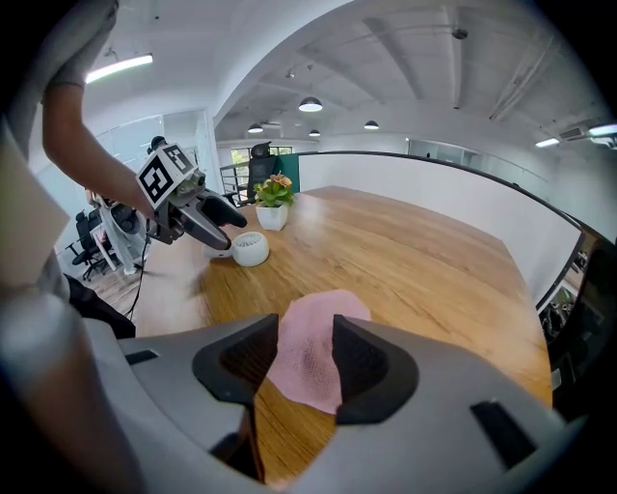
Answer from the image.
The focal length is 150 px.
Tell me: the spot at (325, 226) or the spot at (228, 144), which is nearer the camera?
the spot at (325, 226)
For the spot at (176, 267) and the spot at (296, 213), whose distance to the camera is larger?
the spot at (296, 213)
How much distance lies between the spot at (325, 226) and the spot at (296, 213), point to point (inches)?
about 5.5 in
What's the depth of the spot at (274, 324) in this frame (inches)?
about 3.6 in
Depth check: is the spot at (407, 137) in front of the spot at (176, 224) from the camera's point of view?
no
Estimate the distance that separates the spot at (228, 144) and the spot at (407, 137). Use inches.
about 247.9 in
